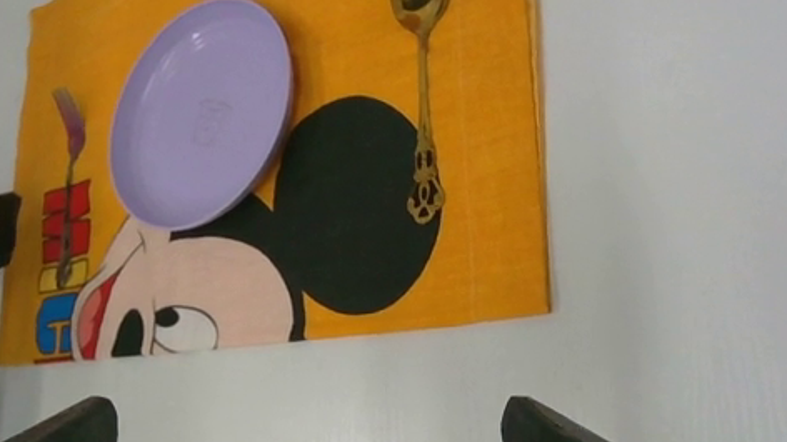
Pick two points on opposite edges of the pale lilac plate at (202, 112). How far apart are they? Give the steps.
Actual size ~ 19.5 cm
Edge pixels: (149, 222), (258, 4)
Apparent size = sqrt((258 - 149)**2 + (222 - 4)**2) = 244 px
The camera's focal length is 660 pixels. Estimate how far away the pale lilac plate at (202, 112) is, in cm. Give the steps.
Depth = focal length * actual size / apparent size = 660 * 19.5 / 244 = 52.7 cm
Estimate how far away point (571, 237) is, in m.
0.374
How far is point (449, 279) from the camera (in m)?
0.409
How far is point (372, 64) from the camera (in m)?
0.468
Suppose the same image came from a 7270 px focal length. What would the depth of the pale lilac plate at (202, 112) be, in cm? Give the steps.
Depth = focal length * actual size / apparent size = 7270 * 19.5 / 244 = 581.0 cm
